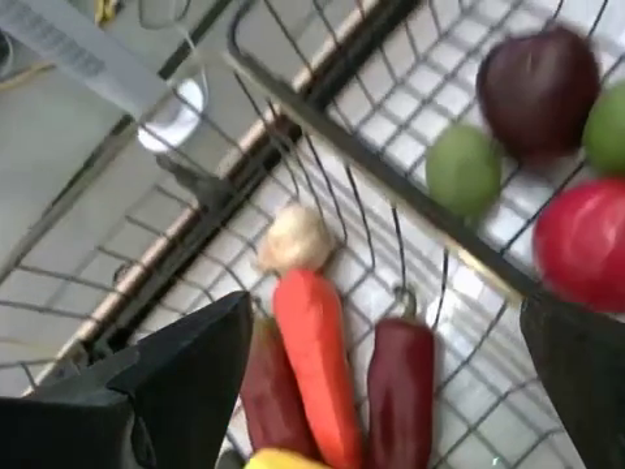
**I need to know which is nearer the camera, the spot at pixel x=623, y=288 or the spot at pixel x=472, y=186.**
spot at pixel x=623, y=288

**What's nearer the camera in this picture, the spot at pixel x=147, y=431 or the spot at pixel x=276, y=302?**
spot at pixel x=147, y=431

**Which one is closer up, the spot at pixel x=466, y=73 or the spot at pixel x=386, y=334?**
spot at pixel x=386, y=334

**Checking: how far is the spot at pixel x=472, y=186 from the spot at pixel x=276, y=302 (meters)? Number only.**
0.137

**Let me know the depth of the spot at pixel x=444, y=408. I need it in meters. Number only.**
0.247

**Calculate the distance from the spot at pixel x=444, y=408 to the spot at pixel x=466, y=73. I need it in meters. Number only.**
0.231

**How far does the spot at pixel x=623, y=288 sit from the spot at pixel x=386, y=334 (meters)? Number only.**
0.123

